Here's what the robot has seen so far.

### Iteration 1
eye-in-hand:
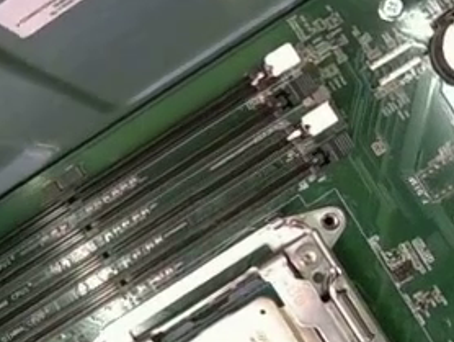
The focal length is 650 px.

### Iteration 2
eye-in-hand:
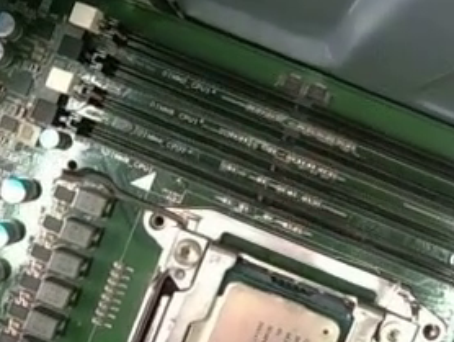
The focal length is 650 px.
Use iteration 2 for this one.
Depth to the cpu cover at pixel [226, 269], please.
approx. 20.0cm
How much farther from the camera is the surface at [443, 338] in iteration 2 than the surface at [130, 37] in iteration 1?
6.4cm
